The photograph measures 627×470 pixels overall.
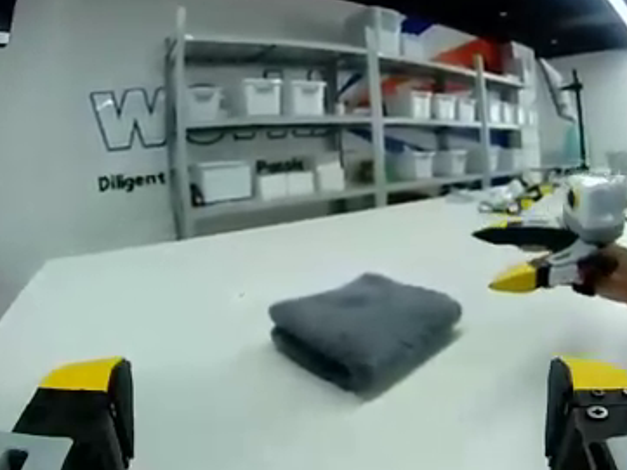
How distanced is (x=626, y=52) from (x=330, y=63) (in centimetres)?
475.3

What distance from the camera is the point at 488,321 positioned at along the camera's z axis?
46.1 centimetres

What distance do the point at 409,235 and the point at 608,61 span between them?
578.6 cm

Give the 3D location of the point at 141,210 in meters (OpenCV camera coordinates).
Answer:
(-1.368, -0.170, 2.701)

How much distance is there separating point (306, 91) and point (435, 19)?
265.4cm

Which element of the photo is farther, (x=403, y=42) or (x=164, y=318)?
(x=403, y=42)

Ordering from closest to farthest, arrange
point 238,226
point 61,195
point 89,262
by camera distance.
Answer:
point 89,262 < point 61,195 < point 238,226

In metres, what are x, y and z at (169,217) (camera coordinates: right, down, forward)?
(-1.167, -0.124, 2.822)

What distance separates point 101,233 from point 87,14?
1.77 metres

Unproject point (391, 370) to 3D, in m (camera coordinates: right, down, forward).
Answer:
(0.084, 0.152, 0.384)

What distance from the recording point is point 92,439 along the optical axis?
0.224 ft

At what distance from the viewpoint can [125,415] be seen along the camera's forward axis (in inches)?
3.73

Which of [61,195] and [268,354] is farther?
[61,195]

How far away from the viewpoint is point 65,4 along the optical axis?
6.568 feet

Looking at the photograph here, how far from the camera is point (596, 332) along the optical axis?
0.36 m

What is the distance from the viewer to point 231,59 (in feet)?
8.93

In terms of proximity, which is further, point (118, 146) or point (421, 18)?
point (421, 18)

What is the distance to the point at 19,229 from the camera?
2143 millimetres

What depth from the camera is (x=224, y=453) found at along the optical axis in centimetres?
27.0

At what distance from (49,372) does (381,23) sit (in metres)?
3.38

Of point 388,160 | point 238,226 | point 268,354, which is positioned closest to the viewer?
point 268,354

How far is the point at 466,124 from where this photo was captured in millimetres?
3521

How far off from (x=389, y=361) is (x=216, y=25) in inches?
126.19
